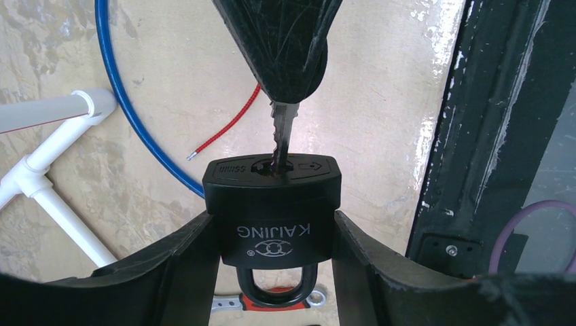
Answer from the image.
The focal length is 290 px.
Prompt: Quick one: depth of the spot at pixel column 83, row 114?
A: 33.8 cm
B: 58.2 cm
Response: A

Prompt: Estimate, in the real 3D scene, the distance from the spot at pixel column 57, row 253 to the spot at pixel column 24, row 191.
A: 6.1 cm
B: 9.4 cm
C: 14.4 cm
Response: C

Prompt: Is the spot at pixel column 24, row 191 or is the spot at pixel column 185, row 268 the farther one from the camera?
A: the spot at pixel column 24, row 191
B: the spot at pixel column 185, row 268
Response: A

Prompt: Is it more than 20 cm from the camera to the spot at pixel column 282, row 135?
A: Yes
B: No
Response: B

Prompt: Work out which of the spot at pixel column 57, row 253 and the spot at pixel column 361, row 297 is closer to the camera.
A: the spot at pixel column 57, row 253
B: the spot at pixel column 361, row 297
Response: B

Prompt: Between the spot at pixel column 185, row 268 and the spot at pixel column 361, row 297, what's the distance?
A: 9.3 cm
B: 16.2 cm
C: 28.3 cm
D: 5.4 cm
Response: D

